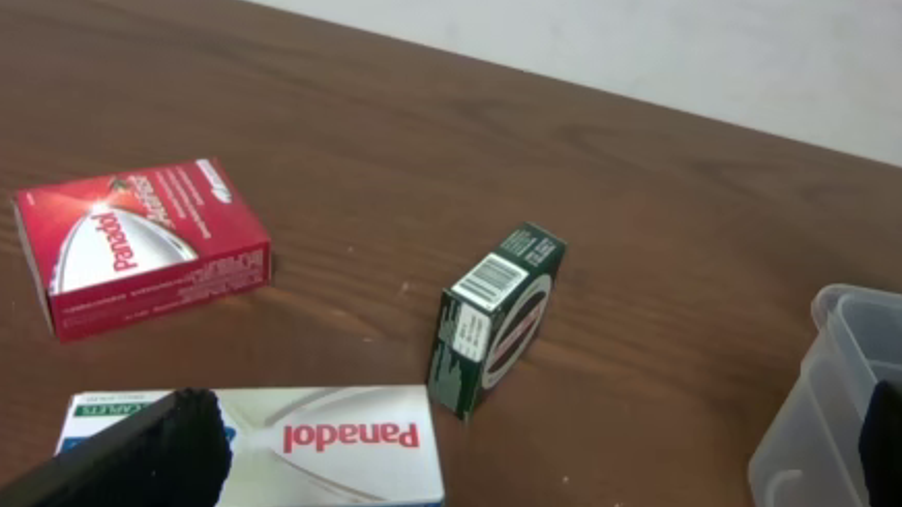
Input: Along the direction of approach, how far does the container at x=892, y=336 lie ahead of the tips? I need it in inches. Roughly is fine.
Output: About 6 inches.
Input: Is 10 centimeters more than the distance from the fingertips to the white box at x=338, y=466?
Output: nope
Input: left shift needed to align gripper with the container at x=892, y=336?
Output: nope
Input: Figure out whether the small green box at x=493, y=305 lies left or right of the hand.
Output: Easy: left.
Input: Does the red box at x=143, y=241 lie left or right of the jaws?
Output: Left, judging by the image.
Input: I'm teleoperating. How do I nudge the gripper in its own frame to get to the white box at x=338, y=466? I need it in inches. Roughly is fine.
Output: The hand-frame displacement from the fingertips to the white box at x=338, y=466 is 3 inches left, 5 inches down and 4 inches forward.
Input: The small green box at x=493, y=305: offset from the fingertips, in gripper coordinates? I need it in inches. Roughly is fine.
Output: You'd move 1 inch to the left, 3 inches down and 6 inches forward.
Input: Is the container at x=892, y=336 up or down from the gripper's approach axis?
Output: To aim directly at the container at x=892, y=336, the end effector must shift, in its own frame, down.
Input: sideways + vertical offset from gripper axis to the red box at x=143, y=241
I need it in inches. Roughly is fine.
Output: The sideways and vertical offset from the gripper's axis to the red box at x=143, y=241 is 7 inches left and 3 inches down.
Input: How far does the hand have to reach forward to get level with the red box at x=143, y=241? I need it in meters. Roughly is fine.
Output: Roughly 0.18 meters.
